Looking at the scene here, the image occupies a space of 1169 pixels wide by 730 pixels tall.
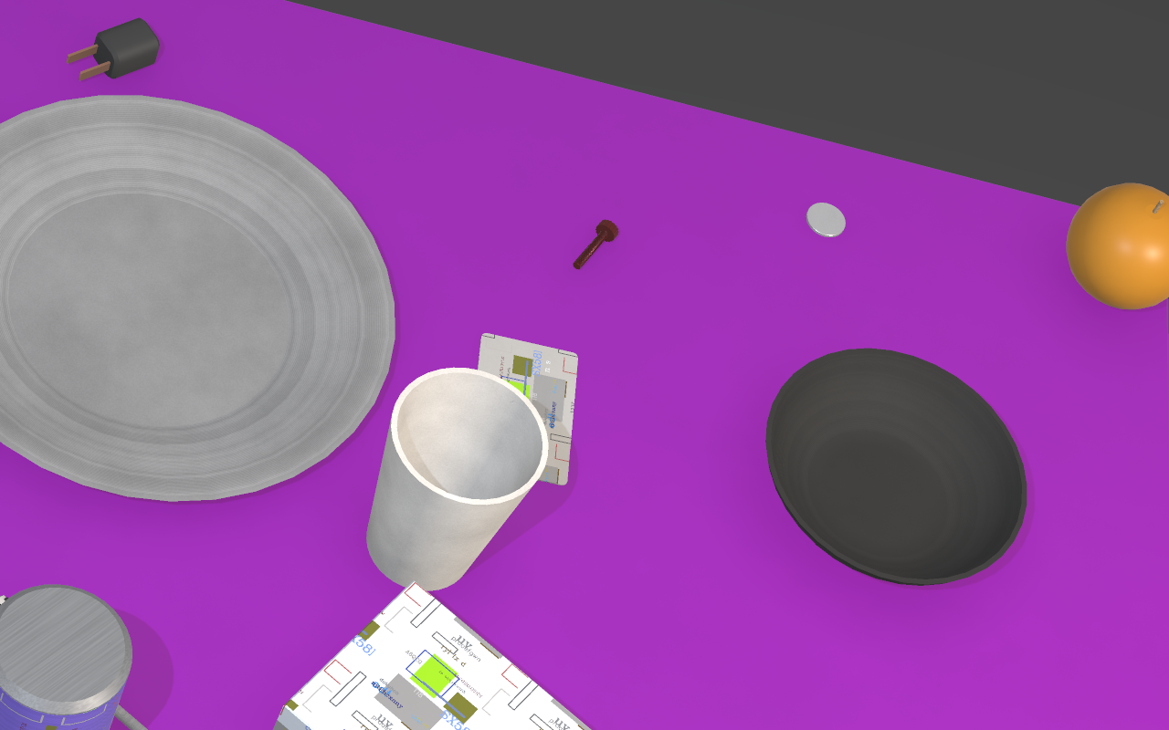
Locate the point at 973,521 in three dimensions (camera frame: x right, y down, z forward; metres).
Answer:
(0.209, 0.084, 1.847)

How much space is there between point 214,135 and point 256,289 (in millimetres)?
94

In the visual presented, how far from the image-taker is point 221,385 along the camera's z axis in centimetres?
176.9

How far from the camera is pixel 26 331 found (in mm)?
1754

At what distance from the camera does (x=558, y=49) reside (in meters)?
2.917

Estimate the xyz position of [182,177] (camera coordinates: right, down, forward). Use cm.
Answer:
(-21.4, -10.0, 183.2)

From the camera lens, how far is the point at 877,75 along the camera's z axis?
3.004 meters

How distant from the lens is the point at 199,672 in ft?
5.500

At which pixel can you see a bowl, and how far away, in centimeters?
(895, 467), 186.2 centimeters

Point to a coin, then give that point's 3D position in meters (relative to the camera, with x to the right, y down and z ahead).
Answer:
(826, 220), at (0.137, -0.082, 1.950)

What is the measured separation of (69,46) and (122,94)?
0.135ft

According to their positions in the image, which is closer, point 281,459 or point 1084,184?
point 281,459

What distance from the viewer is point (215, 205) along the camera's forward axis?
1830 millimetres

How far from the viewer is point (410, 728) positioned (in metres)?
1.623

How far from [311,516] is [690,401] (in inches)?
9.10

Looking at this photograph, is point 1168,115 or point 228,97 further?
point 1168,115

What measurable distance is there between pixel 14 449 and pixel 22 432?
1.3 centimetres

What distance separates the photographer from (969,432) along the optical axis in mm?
1870
